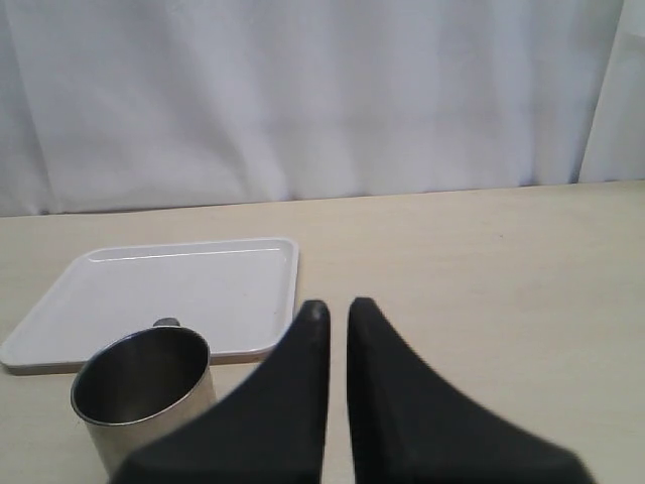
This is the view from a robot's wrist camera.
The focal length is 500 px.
The spot at [548, 258] has a depth from the camera of 55.3 centimeters.
The depth of the spot at [359, 47] is 62.7 centimeters.
The camera depth at the spot at [121, 266] is 59.9 centimeters.
